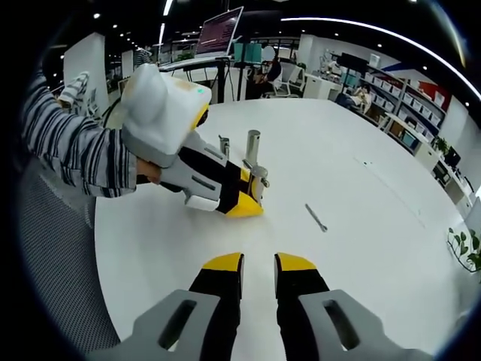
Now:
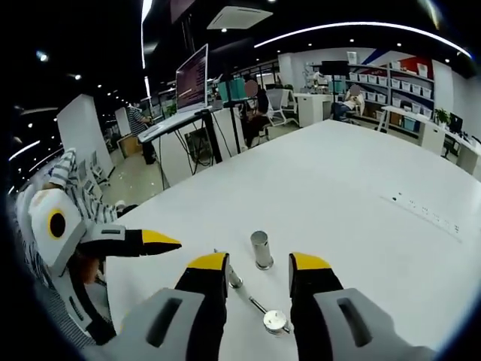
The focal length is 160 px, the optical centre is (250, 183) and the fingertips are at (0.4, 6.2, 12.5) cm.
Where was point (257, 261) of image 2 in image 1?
[245, 160]
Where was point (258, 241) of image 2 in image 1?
[253, 134]
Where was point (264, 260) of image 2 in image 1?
[251, 161]
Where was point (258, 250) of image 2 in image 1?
[251, 144]
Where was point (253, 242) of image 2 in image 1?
[249, 135]
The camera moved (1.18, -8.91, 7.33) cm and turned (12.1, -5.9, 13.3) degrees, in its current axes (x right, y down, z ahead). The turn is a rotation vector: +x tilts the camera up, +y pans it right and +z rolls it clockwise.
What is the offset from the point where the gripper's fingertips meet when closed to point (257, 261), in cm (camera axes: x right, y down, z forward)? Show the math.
Match in image 1: (245, 160)
Lens distortion: too large to triangulate
Estimated depth ≈ 19.4 cm
Right of the camera ≈ 0.9 cm
Down from the camera ≈ 10.3 cm
From the fingertips = (right, down, depth) - fingertips = (0.9, 10.3, 19.4) - (0.4, 6.2, 12.5) = (0.5, 4.1, 6.9) cm
Between the fingers? no
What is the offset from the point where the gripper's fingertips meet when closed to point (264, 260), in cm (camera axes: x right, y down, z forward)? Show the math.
Match in image 1: (251, 161)
Lens distortion: too large to triangulate
Estimated depth ≈ 18.7 cm
Right of the camera ≈ 1.8 cm
Down from the camera ≈ 9.8 cm
From the fingertips = (right, down, depth) - fingertips = (1.8, 9.8, 18.7) - (0.4, 6.2, 12.5) = (1.4, 3.6, 6.2) cm
Between the fingers? no
